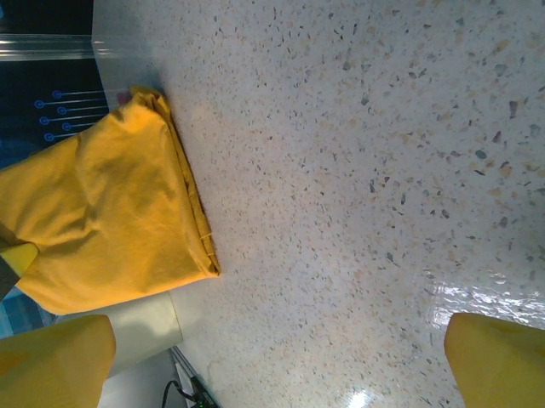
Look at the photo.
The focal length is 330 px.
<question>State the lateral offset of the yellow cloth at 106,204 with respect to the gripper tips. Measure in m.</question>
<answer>left by 0.195</answer>
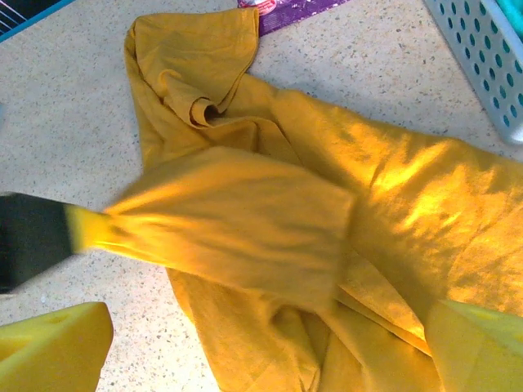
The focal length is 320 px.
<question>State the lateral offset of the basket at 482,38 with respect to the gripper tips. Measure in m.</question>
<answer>right by 0.138</answer>
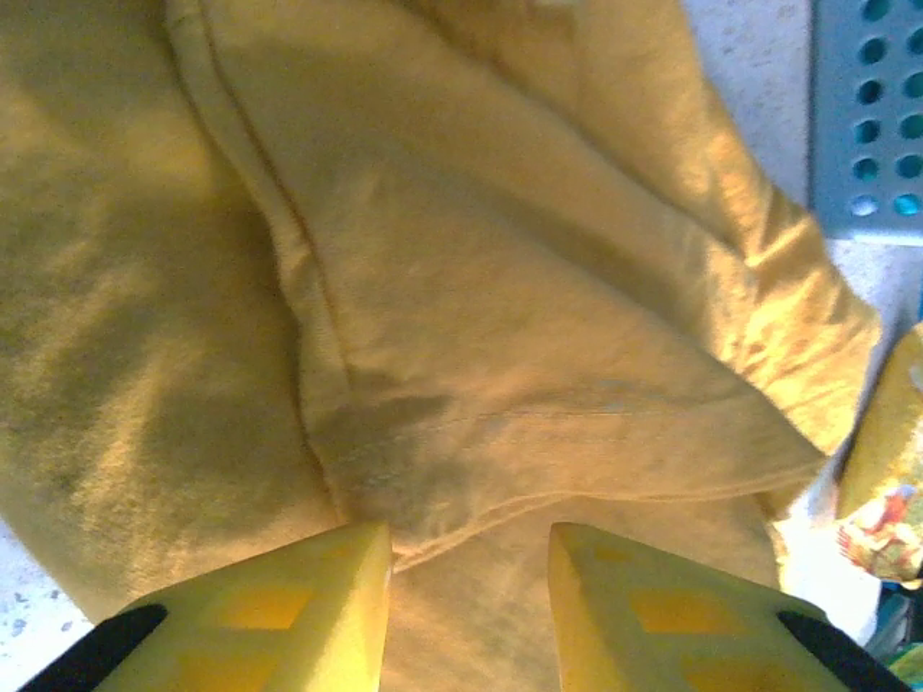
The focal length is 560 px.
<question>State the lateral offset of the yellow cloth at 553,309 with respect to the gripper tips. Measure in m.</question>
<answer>right by 0.017</answer>
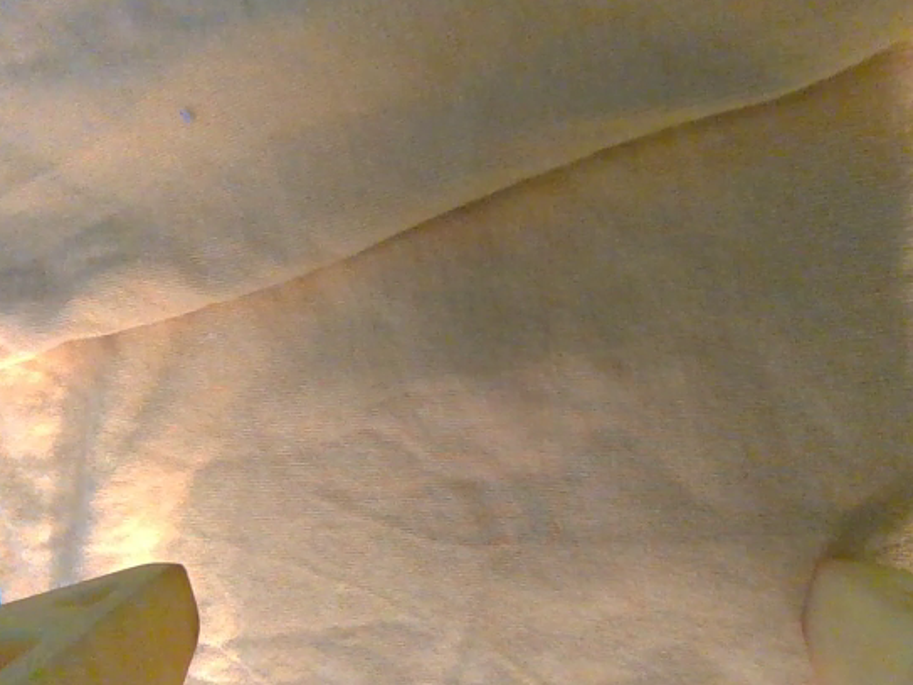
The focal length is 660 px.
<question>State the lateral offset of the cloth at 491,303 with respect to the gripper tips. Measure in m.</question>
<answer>left by 0.001</answer>
